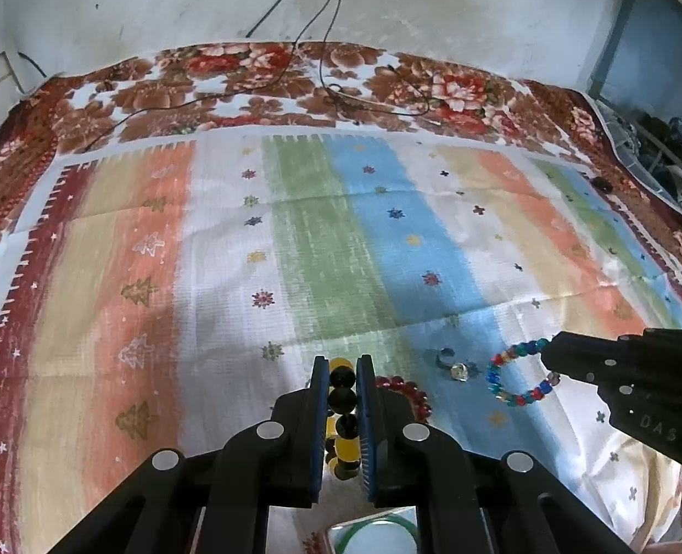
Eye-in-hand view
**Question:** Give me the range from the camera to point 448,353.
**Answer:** 32.5 cm

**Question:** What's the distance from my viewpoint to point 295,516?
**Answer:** 20.6 cm

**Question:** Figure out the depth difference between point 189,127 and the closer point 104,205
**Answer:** 15.7 cm

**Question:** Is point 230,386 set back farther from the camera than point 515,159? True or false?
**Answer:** false

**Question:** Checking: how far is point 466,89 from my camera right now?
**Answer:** 80.3 cm

